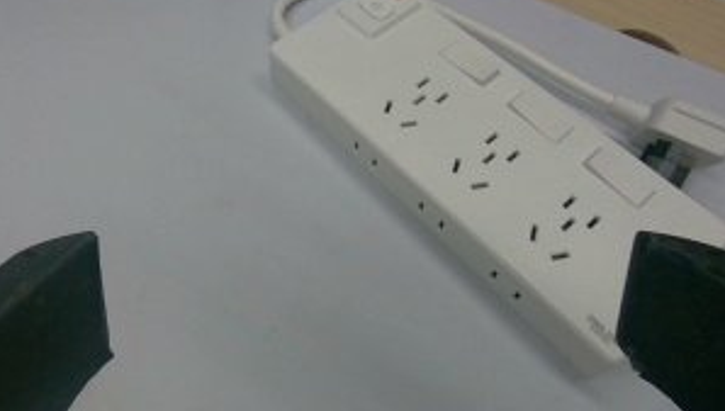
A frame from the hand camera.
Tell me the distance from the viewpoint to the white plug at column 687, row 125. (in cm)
about 24.9 cm
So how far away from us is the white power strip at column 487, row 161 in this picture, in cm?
about 24.8 cm
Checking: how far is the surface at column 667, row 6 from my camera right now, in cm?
about 37.0 cm
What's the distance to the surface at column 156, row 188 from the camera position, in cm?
about 25.4 cm
